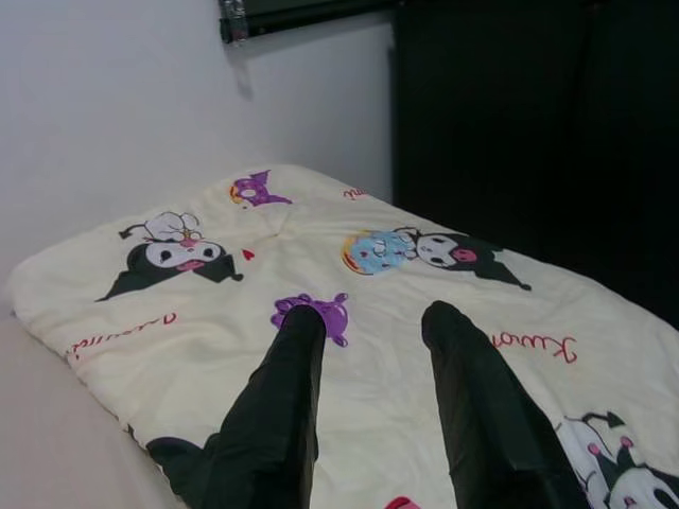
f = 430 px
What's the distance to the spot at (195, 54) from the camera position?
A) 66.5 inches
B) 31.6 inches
B)
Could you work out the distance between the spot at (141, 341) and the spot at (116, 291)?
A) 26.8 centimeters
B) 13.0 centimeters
B)
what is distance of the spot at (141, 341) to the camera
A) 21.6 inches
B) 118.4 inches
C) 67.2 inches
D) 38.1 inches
A)
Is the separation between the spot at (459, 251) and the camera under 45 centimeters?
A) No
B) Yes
A)
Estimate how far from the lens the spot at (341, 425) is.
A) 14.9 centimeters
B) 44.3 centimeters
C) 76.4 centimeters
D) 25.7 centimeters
B)
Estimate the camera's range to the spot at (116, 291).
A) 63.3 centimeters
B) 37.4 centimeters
A)
